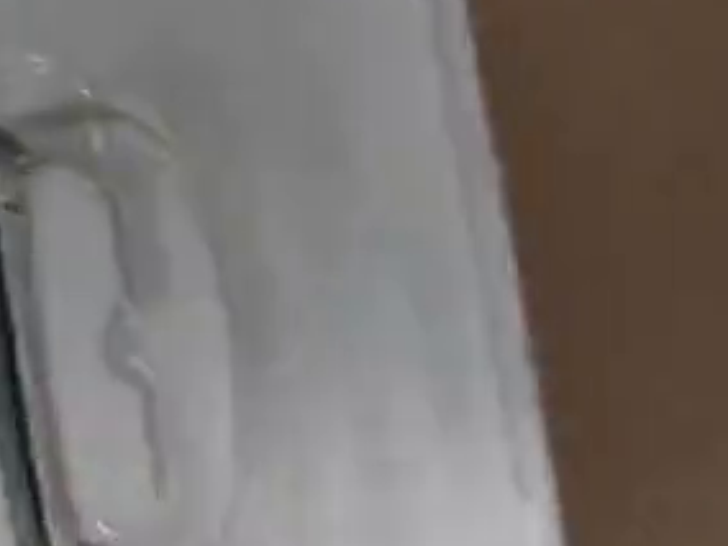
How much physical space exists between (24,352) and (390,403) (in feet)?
0.32

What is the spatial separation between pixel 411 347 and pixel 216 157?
67 millimetres

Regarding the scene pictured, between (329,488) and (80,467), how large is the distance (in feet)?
0.21

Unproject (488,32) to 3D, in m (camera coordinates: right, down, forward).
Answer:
(0.030, -0.059, 0.245)

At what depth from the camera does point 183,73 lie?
24.8cm

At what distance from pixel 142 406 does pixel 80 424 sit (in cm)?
1.7

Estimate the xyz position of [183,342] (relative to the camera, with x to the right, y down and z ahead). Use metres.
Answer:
(-0.045, 0.017, 0.248)

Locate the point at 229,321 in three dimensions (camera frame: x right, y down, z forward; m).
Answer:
(-0.033, 0.012, 0.246)

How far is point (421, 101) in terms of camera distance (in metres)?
0.24

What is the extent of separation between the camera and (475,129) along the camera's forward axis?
0.799ft

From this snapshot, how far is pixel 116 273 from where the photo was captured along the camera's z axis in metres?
0.25

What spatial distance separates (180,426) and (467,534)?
76 mm

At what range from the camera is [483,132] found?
0.24 m

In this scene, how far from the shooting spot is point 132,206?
0.820 feet

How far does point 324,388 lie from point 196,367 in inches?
1.30

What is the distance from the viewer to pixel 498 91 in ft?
0.80

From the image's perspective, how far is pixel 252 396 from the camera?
0.24m

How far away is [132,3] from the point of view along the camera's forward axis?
250 millimetres
